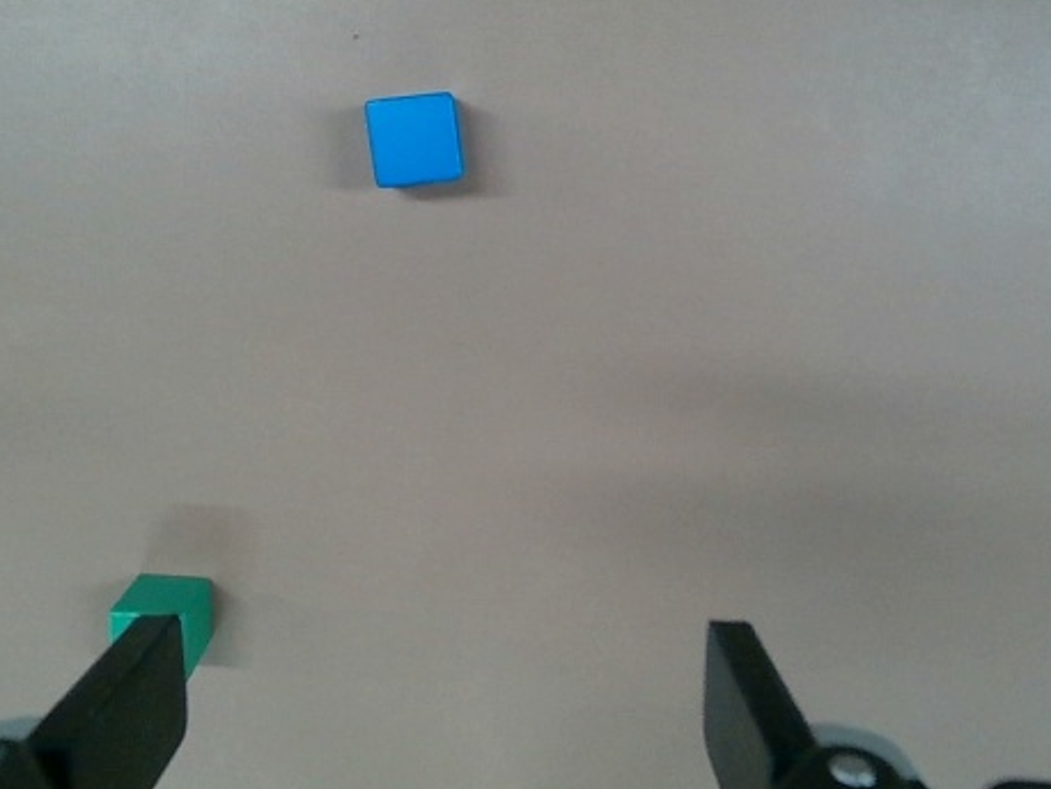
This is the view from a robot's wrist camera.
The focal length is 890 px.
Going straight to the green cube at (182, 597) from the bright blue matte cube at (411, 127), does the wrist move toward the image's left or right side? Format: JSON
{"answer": "left"}
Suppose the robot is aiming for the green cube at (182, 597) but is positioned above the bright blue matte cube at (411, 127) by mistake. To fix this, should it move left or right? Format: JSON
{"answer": "left"}
